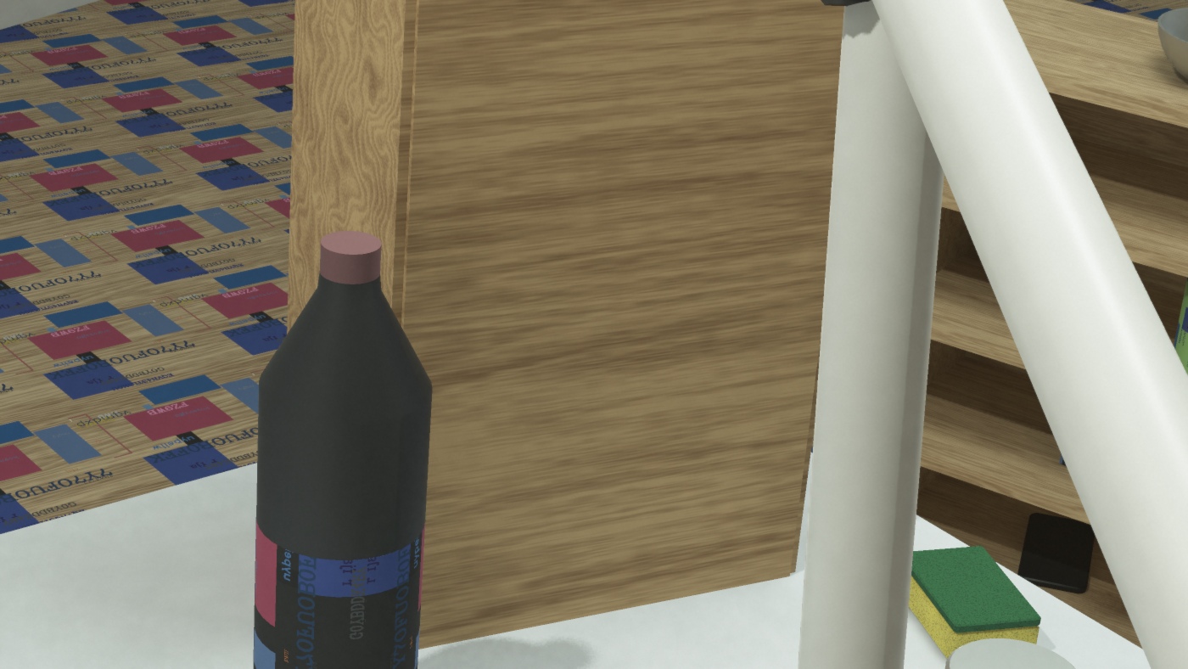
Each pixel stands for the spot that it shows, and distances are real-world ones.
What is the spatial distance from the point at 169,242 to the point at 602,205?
8.199ft

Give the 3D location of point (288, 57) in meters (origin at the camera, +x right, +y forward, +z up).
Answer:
(-0.597, 4.605, 0.540)

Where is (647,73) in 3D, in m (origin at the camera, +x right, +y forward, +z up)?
(0.030, 1.314, 0.145)

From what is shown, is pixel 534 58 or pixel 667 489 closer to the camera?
pixel 534 58

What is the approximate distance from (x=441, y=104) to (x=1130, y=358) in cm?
62.7

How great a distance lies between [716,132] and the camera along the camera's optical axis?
1.352 metres

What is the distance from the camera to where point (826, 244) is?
1.422 meters

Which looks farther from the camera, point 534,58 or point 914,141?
point 534,58

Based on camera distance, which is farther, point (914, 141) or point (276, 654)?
point (276, 654)

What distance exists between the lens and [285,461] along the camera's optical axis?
3.875ft

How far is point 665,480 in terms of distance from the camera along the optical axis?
1442 millimetres

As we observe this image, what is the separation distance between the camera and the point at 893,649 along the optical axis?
3.196 feet

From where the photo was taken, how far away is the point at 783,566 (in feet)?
4.973

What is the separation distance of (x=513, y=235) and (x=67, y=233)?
8.375ft

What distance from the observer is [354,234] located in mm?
1179

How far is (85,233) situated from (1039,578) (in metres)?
1.768

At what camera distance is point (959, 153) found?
2.618 ft
